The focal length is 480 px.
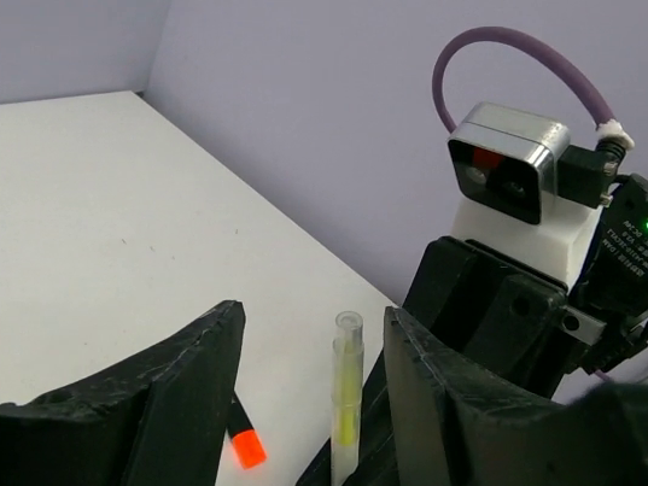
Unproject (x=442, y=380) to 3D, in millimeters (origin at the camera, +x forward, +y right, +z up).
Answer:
(85, 21, -25)

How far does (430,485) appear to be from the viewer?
0.241 ft

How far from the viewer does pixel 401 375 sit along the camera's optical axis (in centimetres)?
10.4

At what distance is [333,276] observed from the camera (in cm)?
77.8

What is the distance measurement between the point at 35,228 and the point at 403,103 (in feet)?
1.736

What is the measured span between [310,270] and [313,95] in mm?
287

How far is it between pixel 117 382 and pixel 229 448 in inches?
17.35

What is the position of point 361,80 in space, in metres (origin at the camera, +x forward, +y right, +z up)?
(0.743, 0.058, 0.252)

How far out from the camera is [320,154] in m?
0.817

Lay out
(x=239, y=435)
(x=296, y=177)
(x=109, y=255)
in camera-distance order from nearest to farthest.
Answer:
(x=239, y=435) < (x=109, y=255) < (x=296, y=177)

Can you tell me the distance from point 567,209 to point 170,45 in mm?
854

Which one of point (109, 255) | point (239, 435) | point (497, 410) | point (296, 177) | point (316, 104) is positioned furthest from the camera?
point (296, 177)

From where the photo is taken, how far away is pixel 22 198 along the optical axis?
0.586 meters

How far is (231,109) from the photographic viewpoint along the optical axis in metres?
0.863

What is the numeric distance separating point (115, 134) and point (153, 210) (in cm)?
18.4

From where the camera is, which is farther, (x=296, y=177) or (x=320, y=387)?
(x=296, y=177)

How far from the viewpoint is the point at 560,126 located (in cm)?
17.6

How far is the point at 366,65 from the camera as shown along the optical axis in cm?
73.3

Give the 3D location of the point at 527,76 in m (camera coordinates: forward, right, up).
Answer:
(0.641, 0.275, 0.224)

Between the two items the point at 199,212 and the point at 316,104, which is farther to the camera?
the point at 316,104

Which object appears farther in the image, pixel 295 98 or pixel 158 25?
pixel 158 25

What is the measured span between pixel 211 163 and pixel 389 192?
31.9 centimetres

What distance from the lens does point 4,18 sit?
2.055 ft
